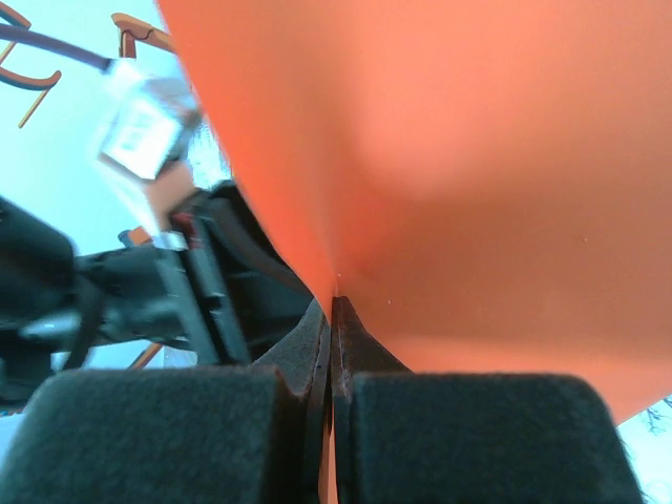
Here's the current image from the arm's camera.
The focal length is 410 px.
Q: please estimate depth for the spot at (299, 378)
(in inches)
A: 3.0
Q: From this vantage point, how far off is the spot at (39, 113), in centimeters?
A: 60.9
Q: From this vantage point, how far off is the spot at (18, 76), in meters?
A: 0.583
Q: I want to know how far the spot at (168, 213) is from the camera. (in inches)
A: 8.1
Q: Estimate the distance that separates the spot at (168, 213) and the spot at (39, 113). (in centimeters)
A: 57.1
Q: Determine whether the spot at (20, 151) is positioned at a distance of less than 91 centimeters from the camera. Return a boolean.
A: True
